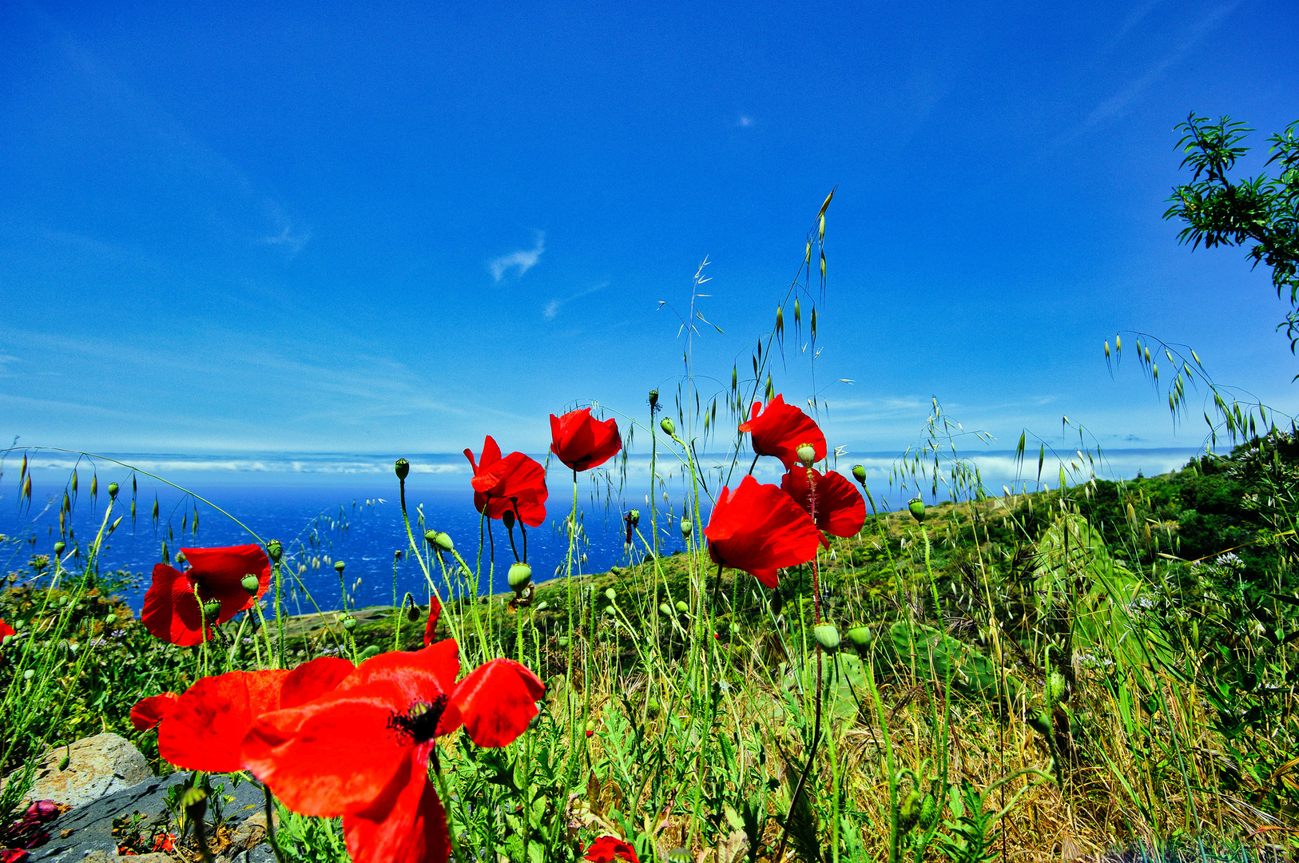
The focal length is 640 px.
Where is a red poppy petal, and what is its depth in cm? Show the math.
Location: (331, 749)
Edges: (253, 775), (411, 702)
Size in the image = sqrt((411 - 253)^2 + (775 - 702)^2) = 174 px
True size: about 3.7 cm
Distance from the camera = focal length * true size / size in the image = 640 * 3.7 / 174 = 13.6 cm
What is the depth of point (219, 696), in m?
0.17
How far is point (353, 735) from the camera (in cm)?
14.3
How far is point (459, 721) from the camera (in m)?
0.15
